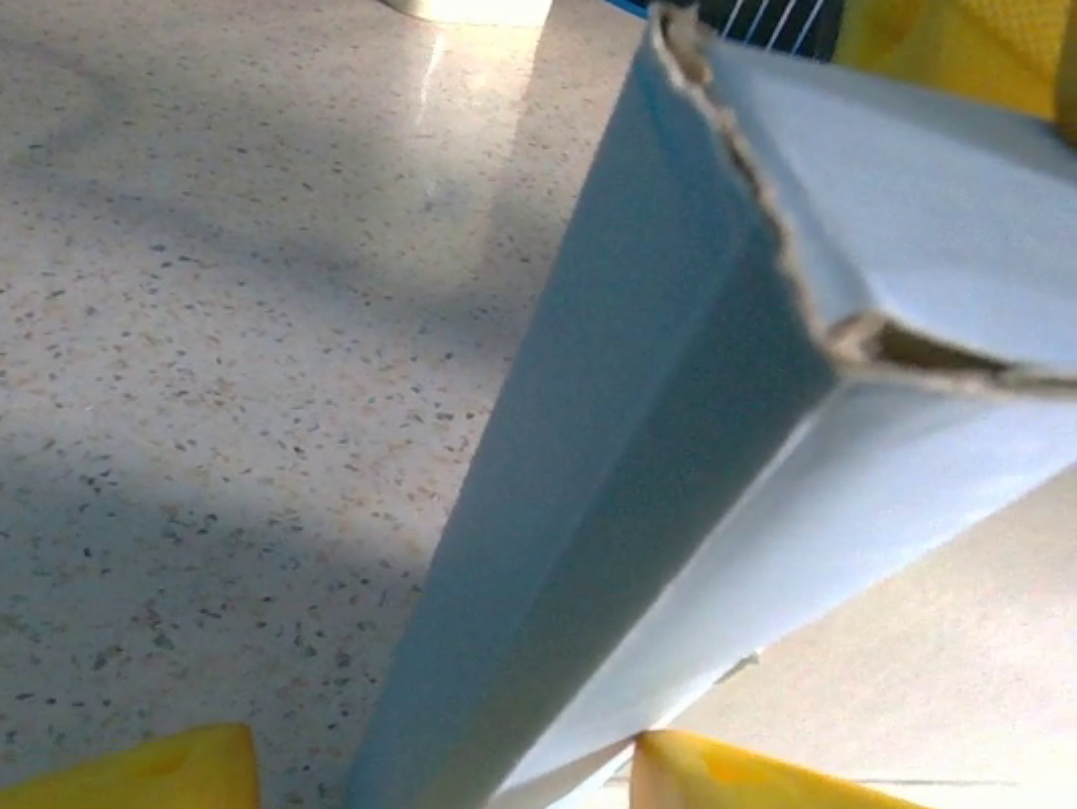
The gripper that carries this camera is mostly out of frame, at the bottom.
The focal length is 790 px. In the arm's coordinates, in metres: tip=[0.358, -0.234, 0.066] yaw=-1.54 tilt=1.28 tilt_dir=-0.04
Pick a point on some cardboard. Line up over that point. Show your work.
Cardboard: at (797, 364)
Going straight down, the gripper lands at: (442, 771)
Gap right in the image ≈ 0.000 m
Gap up in the image ≈ -0.013 m (as if seen from straight overhead; perspective puts the point's pixel above the landing spot)
Image right, in the arm's axes = (cos(yaw), sin(yaw)) = (cos(-1.54), sin(-1.54)) = (0.031, -1.000)
Image up, in the arm's axes = (-sin(yaw), cos(yaw)) = (1.000, 0.031)
Move = gap right × image right + gap up × image up = 0.000 × (0.031, -1.000) + (-0.013) × (1.000, 0.031) = (-0.013, 0.000) m
Target = tip + move = (0.358, -0.234) + (-0.013, 0.000) = (0.345, -0.234) m
Distance to move = √((-0.013)² + 0.000²) = 0.013 m
Lined up to begin with (within 0.02 m)? 0.013 < 0.02, so yes
